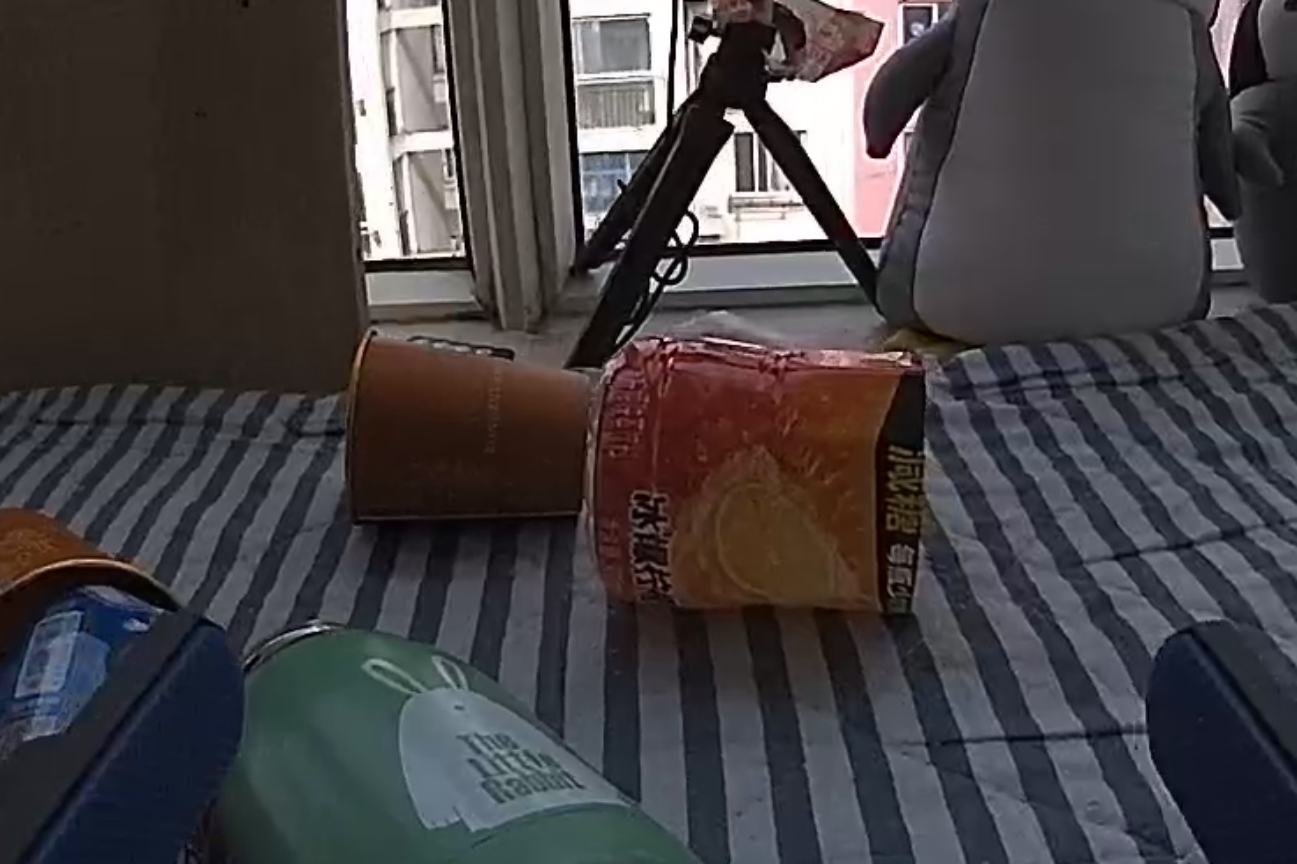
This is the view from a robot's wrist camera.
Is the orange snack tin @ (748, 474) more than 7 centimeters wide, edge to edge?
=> yes
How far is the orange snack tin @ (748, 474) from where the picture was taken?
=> about 29.9 centimeters
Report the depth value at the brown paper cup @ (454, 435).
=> about 37.0 centimeters
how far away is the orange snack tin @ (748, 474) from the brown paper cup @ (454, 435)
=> about 12.1 centimeters
